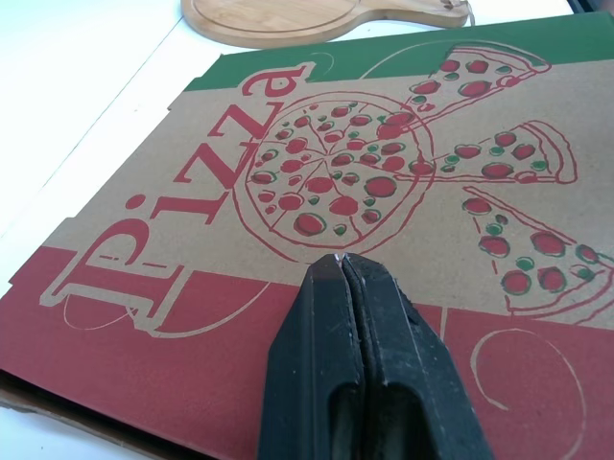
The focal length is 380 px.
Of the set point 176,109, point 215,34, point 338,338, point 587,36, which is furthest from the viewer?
point 215,34

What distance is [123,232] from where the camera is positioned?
0.145m

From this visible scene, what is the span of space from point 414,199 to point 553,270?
0.043 meters

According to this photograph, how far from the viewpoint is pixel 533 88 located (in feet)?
0.468

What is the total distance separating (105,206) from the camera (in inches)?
6.30

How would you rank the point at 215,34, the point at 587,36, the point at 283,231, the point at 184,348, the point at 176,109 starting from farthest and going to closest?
the point at 215,34, the point at 176,109, the point at 587,36, the point at 283,231, the point at 184,348

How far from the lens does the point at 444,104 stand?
15.0cm

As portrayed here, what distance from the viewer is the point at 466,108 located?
145 mm

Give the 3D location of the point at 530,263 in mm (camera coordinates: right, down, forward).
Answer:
(56, 8, 96)

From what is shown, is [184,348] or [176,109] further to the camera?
[176,109]

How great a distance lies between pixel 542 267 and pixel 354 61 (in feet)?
0.464

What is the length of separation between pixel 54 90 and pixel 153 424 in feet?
0.975

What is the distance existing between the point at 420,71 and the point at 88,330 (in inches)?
6.53

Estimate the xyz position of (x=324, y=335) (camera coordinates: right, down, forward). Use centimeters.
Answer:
(0.3, 1.8, 6.6)

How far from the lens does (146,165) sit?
17.5 centimetres

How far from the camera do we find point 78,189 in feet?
0.755

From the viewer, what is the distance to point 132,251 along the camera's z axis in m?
0.136

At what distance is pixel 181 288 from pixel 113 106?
0.224m

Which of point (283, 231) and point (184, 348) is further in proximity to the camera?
point (283, 231)

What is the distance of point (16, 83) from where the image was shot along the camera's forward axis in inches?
11.46

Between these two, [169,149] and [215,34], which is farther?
[215,34]

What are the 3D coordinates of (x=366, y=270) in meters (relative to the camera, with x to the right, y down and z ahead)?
(0.013, 0.009, 0.088)

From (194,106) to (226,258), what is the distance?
0.377ft
